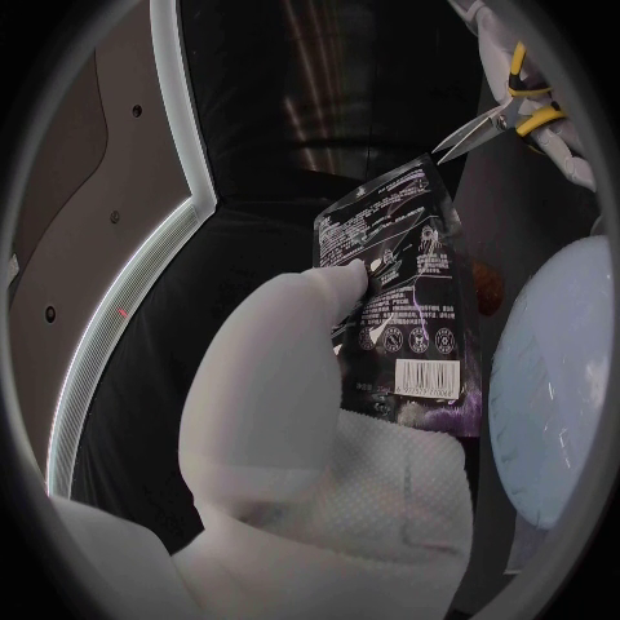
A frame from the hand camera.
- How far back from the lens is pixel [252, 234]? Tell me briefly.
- Looks like 1095 millimeters.
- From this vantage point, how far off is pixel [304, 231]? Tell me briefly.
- Around 1057 millimeters.
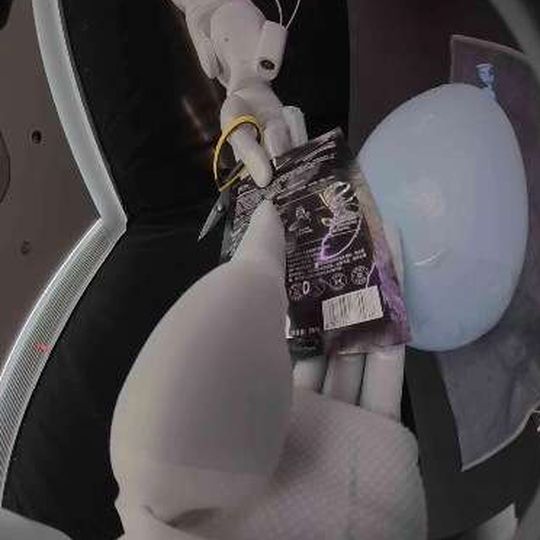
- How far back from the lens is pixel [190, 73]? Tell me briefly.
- Looks like 862 millimeters.
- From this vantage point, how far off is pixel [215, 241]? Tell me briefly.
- Around 1121 millimeters.
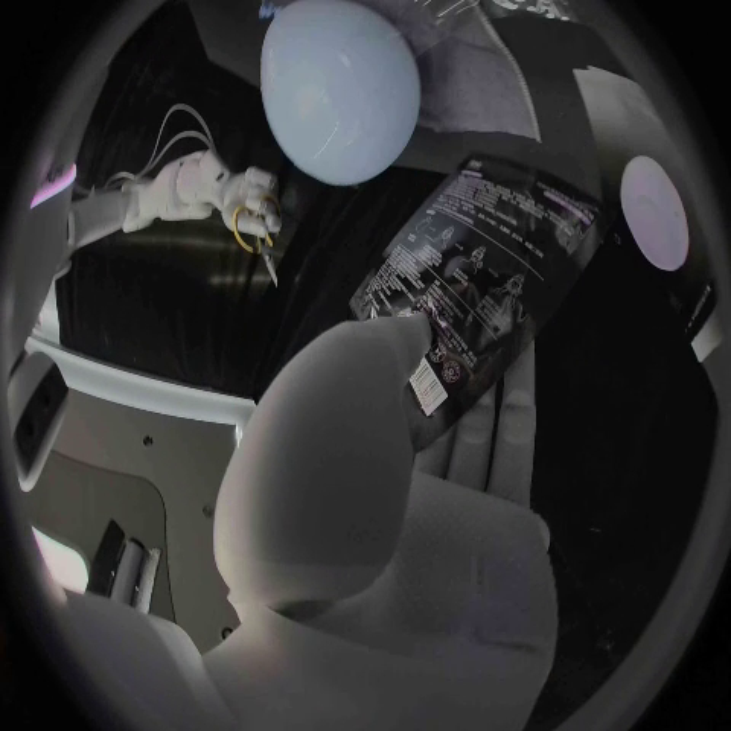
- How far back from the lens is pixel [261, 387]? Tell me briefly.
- Looks like 1603 millimeters.
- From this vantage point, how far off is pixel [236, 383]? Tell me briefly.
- Around 1499 millimeters.
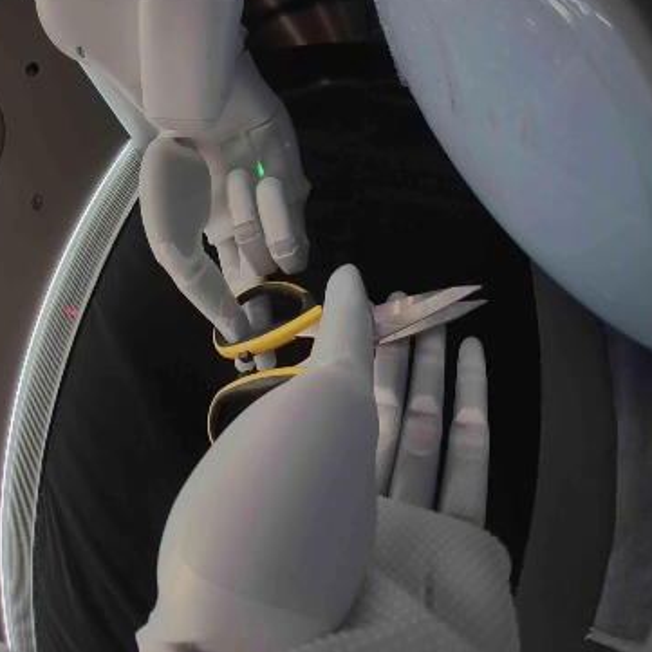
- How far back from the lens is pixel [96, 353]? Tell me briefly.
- Looks like 766 millimeters.
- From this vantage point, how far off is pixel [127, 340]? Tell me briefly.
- Around 743 millimeters.
